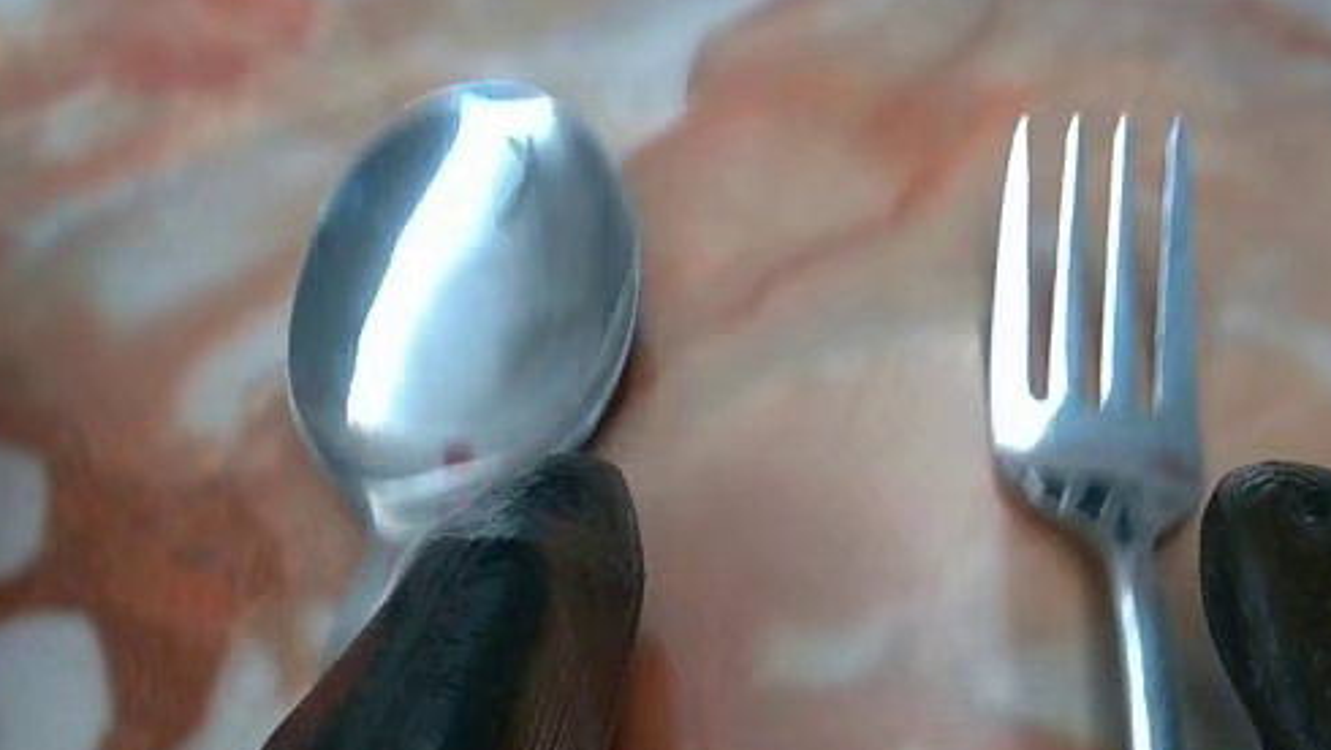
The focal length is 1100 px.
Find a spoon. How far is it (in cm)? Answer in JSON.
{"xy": [457, 278], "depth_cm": 12.5}
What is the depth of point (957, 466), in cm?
11.9
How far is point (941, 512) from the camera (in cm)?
11.5
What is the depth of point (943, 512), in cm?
11.5
